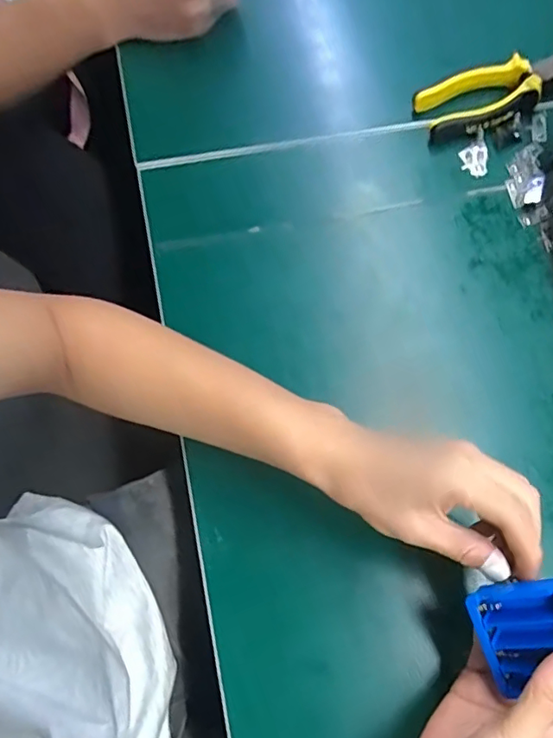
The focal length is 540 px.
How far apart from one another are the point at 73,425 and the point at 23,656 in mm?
777

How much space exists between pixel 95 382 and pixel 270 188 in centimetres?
22.3

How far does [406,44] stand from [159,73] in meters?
0.257

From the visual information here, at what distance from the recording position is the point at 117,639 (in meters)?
0.462

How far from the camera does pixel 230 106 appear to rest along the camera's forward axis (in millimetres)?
614

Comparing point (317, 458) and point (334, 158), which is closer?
point (317, 458)

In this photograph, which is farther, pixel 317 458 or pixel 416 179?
pixel 416 179

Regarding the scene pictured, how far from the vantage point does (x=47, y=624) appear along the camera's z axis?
0.335m

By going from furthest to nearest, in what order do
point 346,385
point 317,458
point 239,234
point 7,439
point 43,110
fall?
point 7,439 → point 43,110 → point 239,234 → point 346,385 → point 317,458

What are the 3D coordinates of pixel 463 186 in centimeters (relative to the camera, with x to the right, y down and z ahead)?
(16.6, -15.2, 48.7)

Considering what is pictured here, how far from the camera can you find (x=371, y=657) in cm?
33.1

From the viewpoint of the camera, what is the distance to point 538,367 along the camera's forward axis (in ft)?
1.353

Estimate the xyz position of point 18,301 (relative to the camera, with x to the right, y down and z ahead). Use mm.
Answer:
(-155, -35, 389)

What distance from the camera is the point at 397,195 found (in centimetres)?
48.6

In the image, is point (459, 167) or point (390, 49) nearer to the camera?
point (459, 167)

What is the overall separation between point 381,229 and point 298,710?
14.88 inches

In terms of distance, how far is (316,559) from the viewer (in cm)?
35.7

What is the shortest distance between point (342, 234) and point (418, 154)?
0.344 ft

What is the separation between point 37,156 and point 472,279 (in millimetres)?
601

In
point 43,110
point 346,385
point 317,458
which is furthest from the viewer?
point 43,110

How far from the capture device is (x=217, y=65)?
1.993 ft

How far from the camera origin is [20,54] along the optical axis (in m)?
0.603

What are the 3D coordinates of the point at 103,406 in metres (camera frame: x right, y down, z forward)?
(-0.114, 0.032, 0.403)
